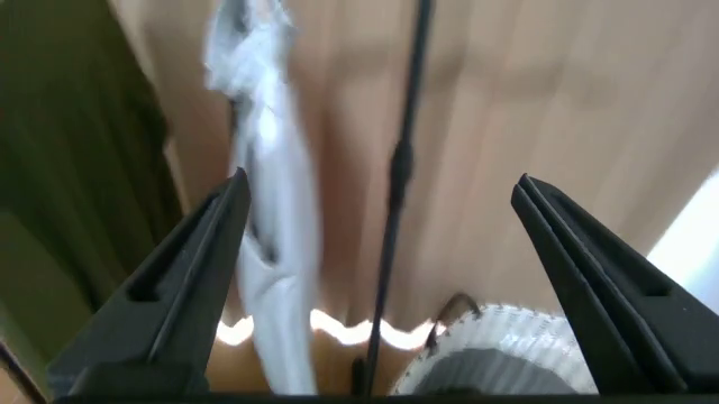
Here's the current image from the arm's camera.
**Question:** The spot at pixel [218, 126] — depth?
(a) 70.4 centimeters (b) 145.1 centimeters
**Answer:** a

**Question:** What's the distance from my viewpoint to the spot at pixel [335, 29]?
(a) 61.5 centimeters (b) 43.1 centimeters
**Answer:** a

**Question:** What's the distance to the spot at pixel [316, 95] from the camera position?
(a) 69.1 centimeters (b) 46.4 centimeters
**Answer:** a

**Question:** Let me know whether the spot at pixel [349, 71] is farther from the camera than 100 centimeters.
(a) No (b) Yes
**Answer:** a

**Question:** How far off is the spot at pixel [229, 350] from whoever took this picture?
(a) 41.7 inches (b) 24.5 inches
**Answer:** a

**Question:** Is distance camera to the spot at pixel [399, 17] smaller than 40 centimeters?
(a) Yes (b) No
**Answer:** b

